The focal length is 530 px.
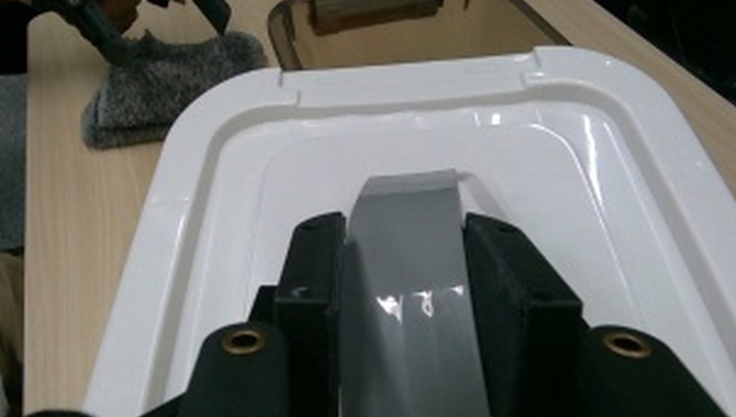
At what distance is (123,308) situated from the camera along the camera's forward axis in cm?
12.6

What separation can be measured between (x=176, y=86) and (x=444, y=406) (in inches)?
16.33

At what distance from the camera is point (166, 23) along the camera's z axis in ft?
1.854

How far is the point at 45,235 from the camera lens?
14.82 inches

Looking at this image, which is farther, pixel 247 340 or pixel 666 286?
pixel 666 286

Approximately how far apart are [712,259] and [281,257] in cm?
10.0

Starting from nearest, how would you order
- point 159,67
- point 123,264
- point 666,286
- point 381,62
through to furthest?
point 666,286, point 123,264, point 381,62, point 159,67

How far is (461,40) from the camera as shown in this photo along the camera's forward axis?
40.0 centimetres

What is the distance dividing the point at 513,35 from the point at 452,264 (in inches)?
12.31

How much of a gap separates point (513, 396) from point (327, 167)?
4.14 inches

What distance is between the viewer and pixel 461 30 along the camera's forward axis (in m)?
0.395

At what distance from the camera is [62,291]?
346 mm

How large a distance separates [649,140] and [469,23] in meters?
0.256

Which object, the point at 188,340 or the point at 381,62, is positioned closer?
the point at 188,340

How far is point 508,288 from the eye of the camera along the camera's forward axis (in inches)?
3.03

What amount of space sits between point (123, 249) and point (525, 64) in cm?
30.2

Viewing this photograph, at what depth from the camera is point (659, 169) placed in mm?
149

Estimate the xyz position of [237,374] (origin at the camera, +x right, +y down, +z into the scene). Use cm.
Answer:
(-1.5, 1.9, 6.1)

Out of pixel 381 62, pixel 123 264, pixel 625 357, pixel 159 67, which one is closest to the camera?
pixel 625 357

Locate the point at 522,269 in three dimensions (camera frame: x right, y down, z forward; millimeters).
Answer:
(23, 9, 79)

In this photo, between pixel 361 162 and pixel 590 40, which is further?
pixel 590 40

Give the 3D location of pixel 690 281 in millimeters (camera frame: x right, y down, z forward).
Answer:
(72, 16, 120)

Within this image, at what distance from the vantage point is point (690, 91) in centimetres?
50.6
